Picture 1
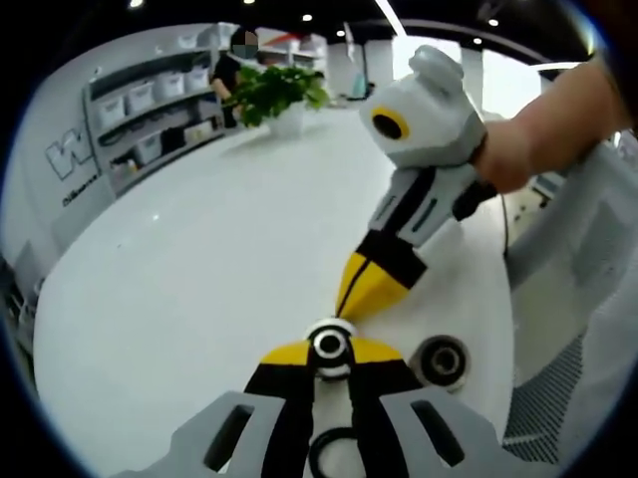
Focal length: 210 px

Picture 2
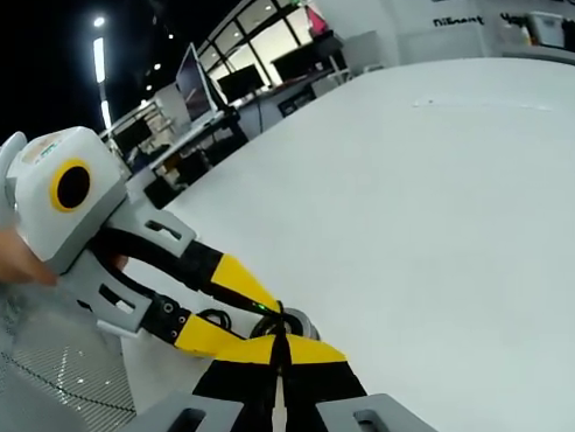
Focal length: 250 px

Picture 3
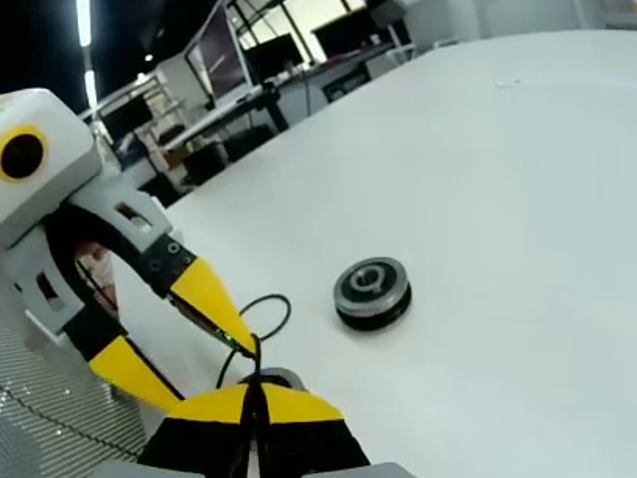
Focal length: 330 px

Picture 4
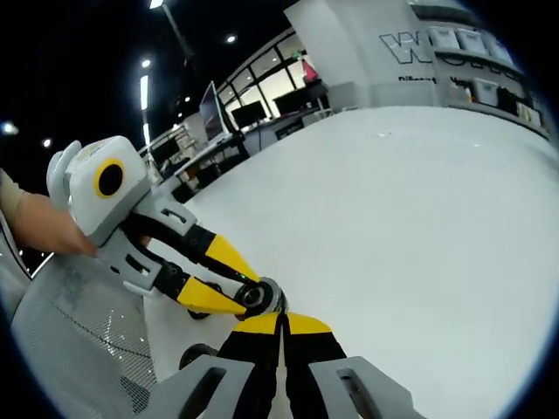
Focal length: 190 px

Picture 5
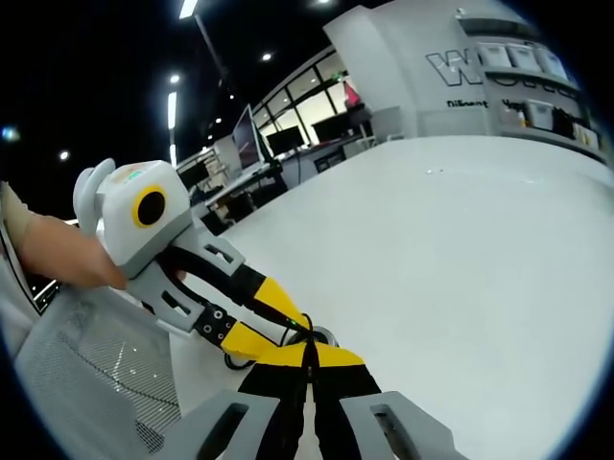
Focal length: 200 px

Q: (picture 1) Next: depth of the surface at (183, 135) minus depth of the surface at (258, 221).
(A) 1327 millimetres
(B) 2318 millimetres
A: (A) 1327 millimetres
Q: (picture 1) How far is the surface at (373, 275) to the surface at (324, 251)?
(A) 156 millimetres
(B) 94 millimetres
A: (B) 94 millimetres
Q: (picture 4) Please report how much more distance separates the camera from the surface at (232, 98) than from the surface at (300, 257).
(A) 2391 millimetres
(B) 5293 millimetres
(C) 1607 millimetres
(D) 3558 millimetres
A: (D) 3558 millimetres
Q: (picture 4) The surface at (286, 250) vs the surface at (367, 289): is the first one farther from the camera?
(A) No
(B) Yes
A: (B) Yes
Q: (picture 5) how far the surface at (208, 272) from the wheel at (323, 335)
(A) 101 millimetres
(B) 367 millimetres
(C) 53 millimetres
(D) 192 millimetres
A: (A) 101 millimetres
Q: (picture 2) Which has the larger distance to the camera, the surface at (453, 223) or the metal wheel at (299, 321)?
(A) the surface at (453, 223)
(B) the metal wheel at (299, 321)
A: (A) the surface at (453, 223)
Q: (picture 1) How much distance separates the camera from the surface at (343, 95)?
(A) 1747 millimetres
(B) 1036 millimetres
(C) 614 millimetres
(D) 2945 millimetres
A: (A) 1747 millimetres
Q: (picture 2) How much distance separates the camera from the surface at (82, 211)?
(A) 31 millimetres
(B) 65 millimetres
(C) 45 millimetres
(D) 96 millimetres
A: (D) 96 millimetres
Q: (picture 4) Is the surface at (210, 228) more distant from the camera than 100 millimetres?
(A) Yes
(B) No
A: (A) Yes
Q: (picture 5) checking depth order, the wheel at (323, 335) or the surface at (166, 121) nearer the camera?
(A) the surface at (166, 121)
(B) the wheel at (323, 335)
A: (B) the wheel at (323, 335)
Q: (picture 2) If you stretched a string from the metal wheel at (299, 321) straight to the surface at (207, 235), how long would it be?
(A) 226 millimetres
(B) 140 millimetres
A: (A) 226 millimetres
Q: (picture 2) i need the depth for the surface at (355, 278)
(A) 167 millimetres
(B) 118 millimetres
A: (A) 167 millimetres
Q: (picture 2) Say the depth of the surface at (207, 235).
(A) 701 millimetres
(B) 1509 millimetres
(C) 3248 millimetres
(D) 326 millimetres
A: (D) 326 millimetres
